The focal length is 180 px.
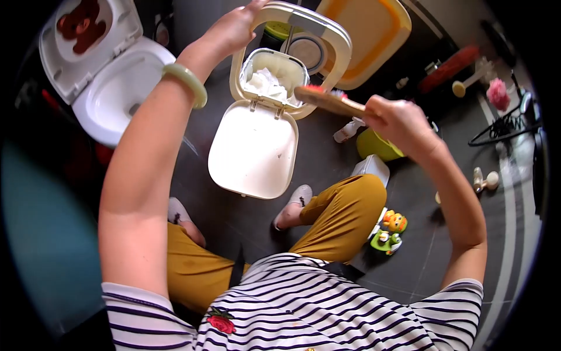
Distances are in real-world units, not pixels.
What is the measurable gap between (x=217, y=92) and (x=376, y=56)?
36.31 inches

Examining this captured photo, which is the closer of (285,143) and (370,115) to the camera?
(370,115)

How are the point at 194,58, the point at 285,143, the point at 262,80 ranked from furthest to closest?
the point at 262,80 > the point at 285,143 > the point at 194,58

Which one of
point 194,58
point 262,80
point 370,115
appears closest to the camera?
point 194,58

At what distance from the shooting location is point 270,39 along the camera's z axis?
0.91 meters

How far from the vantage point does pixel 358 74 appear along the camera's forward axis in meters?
0.89

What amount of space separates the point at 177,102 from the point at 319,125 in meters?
0.92

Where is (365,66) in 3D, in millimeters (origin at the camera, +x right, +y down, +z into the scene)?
(558, -651, 831)

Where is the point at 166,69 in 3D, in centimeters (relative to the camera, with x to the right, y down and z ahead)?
(-12.4, -12.2, 15.4)

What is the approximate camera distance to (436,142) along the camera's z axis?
17.4 centimetres

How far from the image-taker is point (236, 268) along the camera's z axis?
408 mm

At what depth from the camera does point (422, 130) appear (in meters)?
0.18

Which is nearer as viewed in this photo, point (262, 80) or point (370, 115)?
point (370, 115)

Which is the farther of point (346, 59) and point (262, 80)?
point (262, 80)

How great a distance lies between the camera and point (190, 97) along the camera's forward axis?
6.67 inches

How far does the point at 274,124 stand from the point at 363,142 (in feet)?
2.55

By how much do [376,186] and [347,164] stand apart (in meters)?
0.60

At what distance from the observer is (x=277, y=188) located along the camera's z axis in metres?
0.38

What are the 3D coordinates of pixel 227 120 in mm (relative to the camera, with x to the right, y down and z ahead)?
(-103, -121, 384)

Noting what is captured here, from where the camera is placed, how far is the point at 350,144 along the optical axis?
0.99m

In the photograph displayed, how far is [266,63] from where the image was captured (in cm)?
62.8

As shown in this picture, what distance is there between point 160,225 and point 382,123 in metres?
0.33

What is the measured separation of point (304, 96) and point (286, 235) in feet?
2.05
